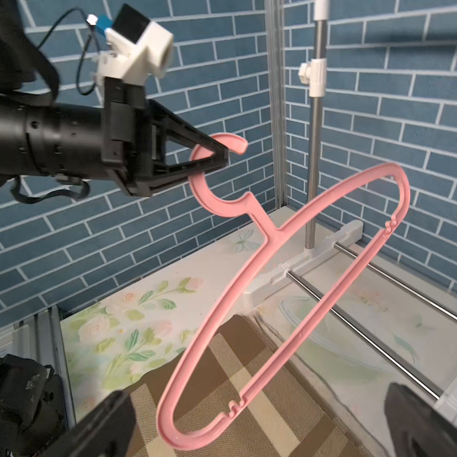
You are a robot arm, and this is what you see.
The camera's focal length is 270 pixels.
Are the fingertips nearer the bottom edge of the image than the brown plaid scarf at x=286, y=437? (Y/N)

N.

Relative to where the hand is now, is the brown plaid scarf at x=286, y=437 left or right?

Right.

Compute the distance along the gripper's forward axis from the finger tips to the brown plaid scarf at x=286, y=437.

16.9cm.

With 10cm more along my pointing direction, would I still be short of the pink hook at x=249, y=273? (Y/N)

Y.

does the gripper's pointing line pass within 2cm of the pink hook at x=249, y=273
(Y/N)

N.

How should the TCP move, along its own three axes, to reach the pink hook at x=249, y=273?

Left by 0.4cm, down by 6.0cm, forward by 17.1cm.

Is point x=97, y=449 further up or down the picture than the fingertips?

Down.

